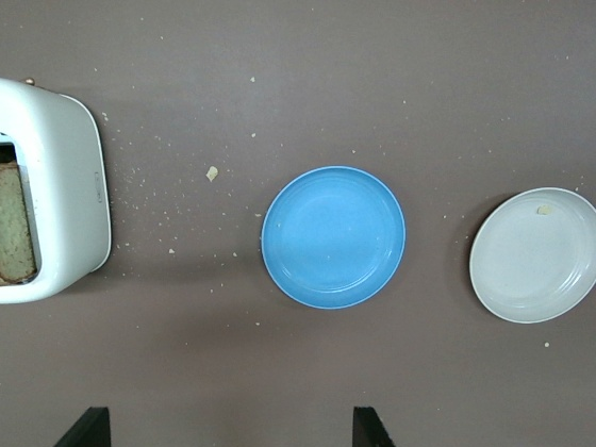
which way should the gripper go, right or left, to give the blue plate at (334,224) more room? left
Determine whether a 200 mm forward translation of the gripper moves the fingertips beyond the point level with the blue plate at (334,224). no
